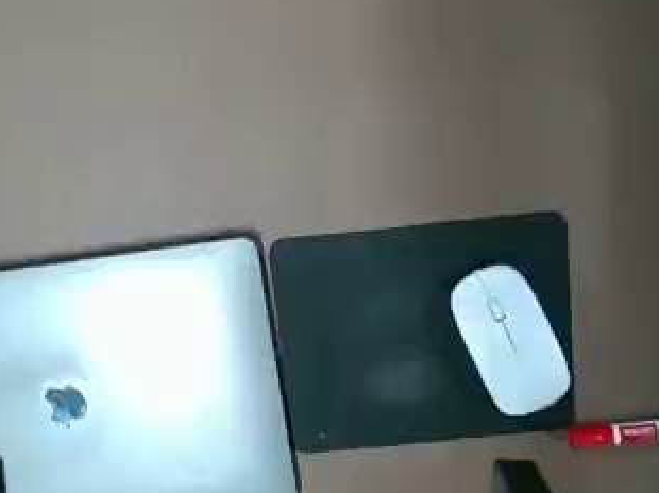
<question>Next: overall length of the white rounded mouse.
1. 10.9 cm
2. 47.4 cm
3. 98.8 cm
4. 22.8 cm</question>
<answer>1</answer>
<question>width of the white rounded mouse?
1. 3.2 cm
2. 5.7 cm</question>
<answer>2</answer>
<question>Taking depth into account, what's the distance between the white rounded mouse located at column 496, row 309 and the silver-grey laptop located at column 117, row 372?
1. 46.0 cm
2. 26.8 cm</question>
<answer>2</answer>
